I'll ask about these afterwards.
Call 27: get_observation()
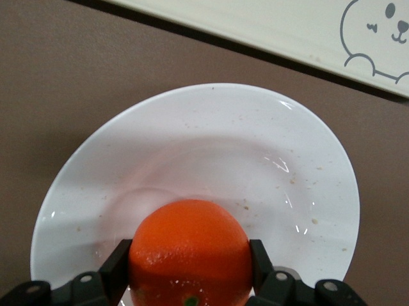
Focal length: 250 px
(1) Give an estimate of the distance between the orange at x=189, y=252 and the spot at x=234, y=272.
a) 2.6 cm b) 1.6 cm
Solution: a) 2.6 cm
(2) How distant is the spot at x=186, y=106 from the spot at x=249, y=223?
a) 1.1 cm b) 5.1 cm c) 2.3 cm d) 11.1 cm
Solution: d) 11.1 cm
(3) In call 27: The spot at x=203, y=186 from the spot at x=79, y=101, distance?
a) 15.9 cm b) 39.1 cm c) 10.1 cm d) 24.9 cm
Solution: c) 10.1 cm
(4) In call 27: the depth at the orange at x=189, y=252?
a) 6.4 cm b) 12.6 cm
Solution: b) 12.6 cm
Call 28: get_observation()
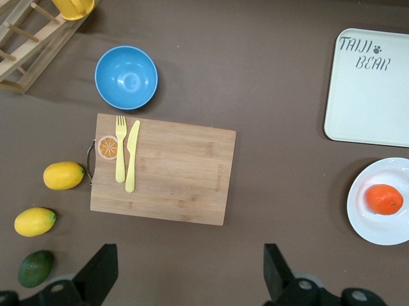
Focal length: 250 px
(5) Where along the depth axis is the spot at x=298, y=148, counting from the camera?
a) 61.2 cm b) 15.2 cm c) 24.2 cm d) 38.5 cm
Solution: a) 61.2 cm
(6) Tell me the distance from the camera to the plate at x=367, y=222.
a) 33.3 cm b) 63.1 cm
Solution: b) 63.1 cm
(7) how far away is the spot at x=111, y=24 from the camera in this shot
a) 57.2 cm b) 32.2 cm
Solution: a) 57.2 cm
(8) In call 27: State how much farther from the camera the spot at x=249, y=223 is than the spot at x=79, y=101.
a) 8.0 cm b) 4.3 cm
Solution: b) 4.3 cm
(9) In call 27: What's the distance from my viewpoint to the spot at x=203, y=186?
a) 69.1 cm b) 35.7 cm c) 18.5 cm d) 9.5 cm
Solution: c) 18.5 cm
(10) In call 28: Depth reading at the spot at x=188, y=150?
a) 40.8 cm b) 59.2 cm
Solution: b) 59.2 cm
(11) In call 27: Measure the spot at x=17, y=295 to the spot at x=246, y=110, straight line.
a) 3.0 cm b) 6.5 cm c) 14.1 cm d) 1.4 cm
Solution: c) 14.1 cm
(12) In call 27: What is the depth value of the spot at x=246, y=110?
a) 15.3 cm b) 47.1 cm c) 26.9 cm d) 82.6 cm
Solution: a) 15.3 cm
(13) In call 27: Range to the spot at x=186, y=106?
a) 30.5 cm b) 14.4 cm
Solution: b) 14.4 cm
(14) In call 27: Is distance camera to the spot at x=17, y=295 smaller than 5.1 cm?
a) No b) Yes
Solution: a) No
